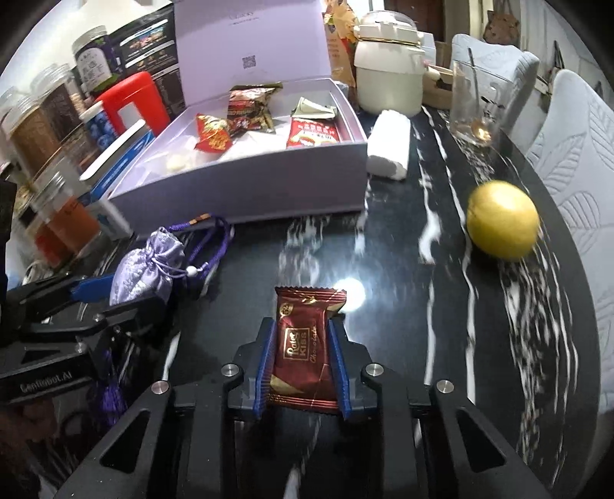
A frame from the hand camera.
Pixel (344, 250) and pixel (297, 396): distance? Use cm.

Approximately 9.8 centimeters.

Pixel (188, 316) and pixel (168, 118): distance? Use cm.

Approximately 29.5 centimeters.

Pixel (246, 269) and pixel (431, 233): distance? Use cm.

Approximately 13.8 centimeters.

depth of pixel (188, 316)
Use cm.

Approximately 14.5 centimeters.

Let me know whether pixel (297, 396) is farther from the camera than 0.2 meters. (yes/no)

No.

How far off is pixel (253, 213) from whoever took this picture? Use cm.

Approximately 18.0 centimeters.

